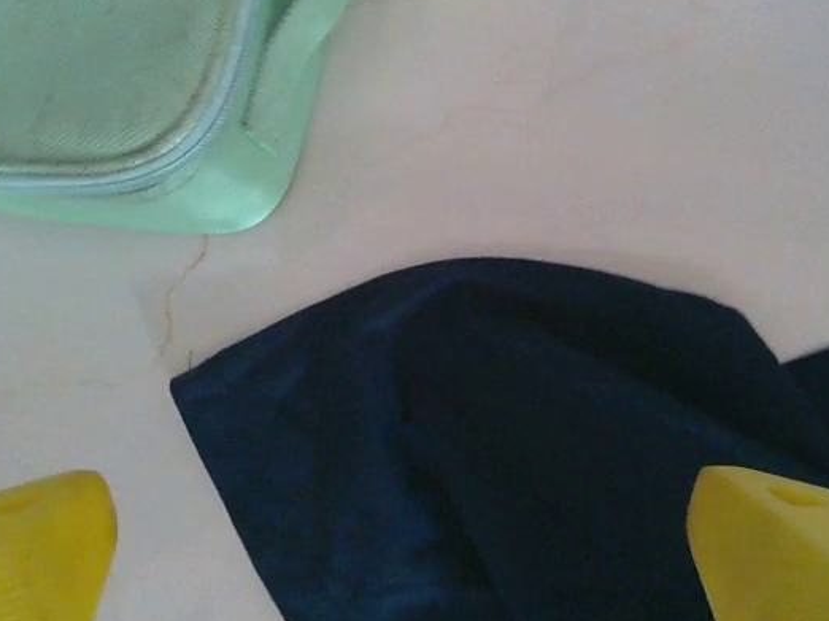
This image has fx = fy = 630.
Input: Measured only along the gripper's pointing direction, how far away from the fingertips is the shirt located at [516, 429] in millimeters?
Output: 124 mm
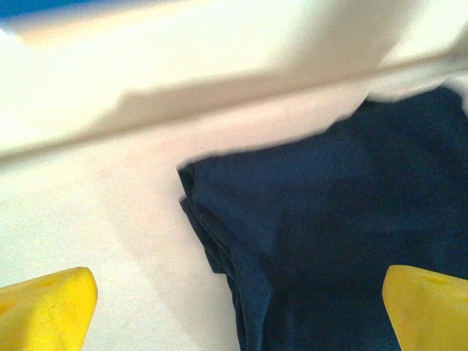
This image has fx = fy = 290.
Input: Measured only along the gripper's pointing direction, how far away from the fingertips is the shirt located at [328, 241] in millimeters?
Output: 120 mm
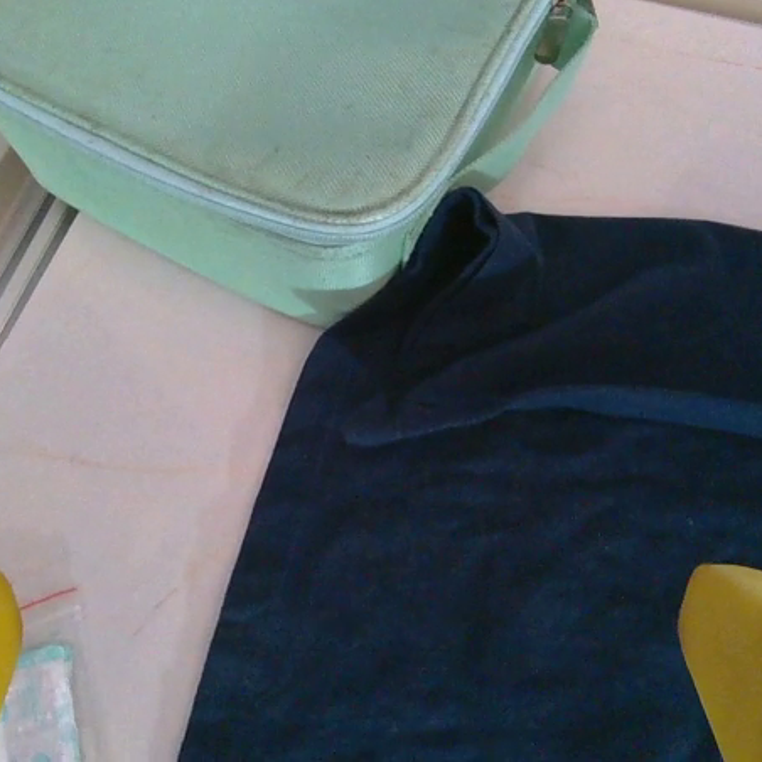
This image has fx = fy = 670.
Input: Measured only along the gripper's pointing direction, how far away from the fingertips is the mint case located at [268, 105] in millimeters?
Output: 202 mm
